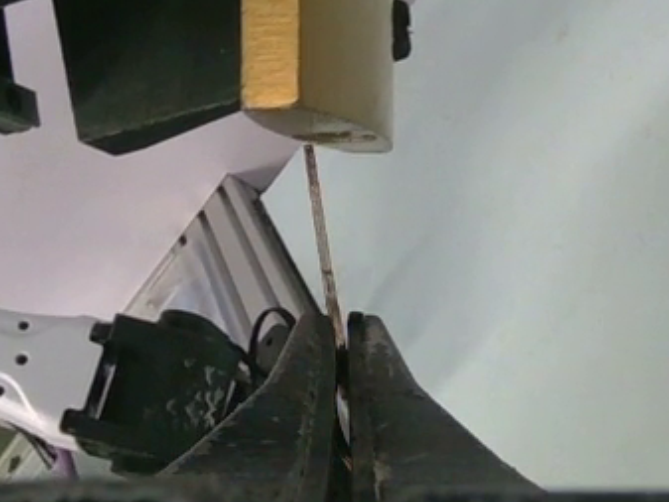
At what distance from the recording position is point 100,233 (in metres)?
0.761

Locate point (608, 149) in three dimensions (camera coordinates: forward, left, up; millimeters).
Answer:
(452, -147, 54)

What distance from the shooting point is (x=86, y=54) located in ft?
0.639

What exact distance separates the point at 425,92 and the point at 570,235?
192mm

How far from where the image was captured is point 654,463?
362 mm

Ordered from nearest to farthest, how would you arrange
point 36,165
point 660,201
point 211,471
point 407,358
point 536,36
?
point 211,471
point 660,201
point 407,358
point 536,36
point 36,165

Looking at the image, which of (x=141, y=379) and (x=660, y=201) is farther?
(x=141, y=379)

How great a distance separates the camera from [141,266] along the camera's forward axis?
794mm

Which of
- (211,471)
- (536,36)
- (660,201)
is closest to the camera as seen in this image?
(211,471)

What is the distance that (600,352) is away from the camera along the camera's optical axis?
406mm

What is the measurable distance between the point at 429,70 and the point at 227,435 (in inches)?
21.34

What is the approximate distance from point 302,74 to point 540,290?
351 mm

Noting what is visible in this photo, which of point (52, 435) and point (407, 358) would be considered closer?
point (52, 435)

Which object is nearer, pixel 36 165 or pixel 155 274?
pixel 36 165

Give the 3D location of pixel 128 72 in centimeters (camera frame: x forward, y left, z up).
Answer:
(19.2, 4.6, 4.0)

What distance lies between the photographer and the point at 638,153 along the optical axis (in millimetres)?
438

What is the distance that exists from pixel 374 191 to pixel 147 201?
253mm

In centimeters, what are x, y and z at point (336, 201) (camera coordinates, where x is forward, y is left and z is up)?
(62.4, -0.2, 3.6)

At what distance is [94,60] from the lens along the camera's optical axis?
194 millimetres

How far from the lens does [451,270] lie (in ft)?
1.656

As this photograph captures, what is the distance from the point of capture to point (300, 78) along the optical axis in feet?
0.390

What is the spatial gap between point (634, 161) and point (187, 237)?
43.9 centimetres

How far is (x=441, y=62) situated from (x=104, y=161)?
304 mm
